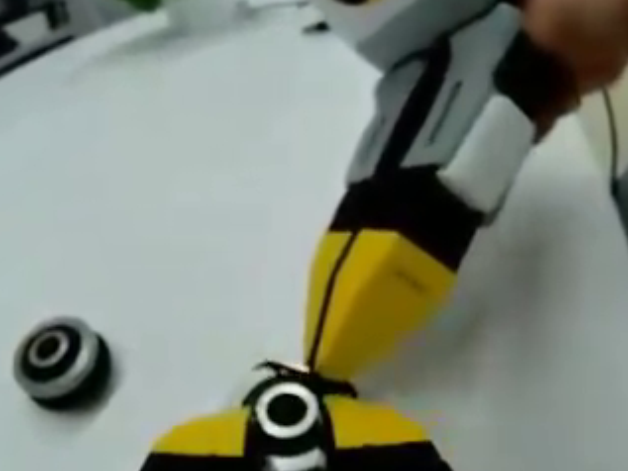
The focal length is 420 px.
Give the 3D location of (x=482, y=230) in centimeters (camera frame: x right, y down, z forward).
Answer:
(8.9, -0.2, 21.1)

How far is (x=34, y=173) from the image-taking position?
1.046 ft

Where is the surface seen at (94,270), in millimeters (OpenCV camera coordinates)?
(-121, 20, 210)

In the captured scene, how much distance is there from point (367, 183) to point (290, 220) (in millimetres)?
92

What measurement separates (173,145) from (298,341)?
222 mm

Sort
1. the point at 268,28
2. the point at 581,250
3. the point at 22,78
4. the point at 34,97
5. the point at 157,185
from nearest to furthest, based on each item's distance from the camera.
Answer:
the point at 581,250 < the point at 157,185 < the point at 34,97 < the point at 268,28 < the point at 22,78

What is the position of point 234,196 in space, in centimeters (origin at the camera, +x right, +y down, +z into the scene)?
(-4.9, -2.4, 25.5)

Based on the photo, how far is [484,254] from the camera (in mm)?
197

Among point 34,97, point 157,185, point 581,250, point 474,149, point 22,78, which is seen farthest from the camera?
point 22,78

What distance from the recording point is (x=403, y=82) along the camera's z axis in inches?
6.15

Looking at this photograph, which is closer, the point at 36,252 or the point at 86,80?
the point at 36,252

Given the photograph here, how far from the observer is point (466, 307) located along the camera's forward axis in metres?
0.17

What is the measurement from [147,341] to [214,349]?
32 mm

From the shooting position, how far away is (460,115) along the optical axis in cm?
11.5

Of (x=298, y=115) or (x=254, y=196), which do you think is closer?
(x=254, y=196)

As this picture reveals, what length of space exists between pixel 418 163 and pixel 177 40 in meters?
0.73

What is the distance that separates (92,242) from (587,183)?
0.32 m

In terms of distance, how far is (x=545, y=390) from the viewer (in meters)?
0.14

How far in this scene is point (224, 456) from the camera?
0.264 ft

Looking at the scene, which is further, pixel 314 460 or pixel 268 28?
pixel 268 28

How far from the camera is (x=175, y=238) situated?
0.23 meters

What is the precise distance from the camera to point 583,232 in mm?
201

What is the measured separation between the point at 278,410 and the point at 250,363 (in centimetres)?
3.9
